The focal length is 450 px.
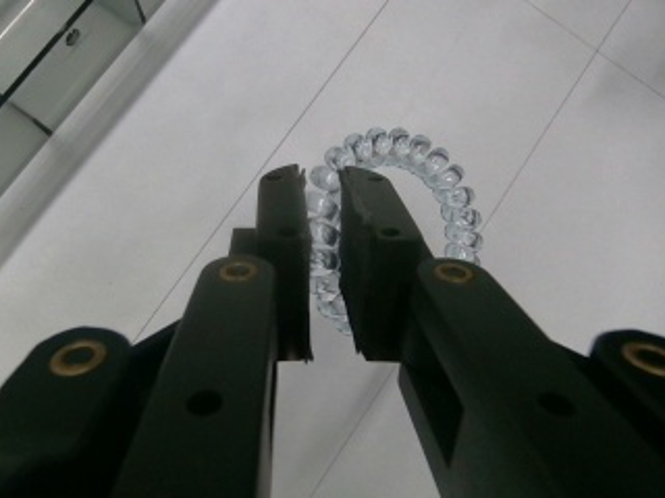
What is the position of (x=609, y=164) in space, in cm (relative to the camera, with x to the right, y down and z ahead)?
(12.6, -3.8, 21.7)

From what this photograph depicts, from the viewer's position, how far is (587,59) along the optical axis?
221 mm

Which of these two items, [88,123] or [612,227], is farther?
[612,227]

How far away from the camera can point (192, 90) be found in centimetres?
18.6

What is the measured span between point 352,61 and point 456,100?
0.050 meters

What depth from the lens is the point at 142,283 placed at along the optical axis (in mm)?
175

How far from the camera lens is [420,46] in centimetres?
20.7

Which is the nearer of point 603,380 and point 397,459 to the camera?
point 603,380

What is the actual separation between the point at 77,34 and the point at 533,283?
207 millimetres

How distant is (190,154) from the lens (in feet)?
0.601

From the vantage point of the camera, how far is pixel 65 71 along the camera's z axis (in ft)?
0.530

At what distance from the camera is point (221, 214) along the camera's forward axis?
18.3cm

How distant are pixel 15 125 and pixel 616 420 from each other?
0.182m

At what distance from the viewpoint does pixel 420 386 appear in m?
0.083

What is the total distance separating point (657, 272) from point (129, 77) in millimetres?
247

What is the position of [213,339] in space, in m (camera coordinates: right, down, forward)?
(-0.017, 0.013, 0.063)

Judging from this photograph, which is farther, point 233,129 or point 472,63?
point 472,63

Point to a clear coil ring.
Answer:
(431, 196)
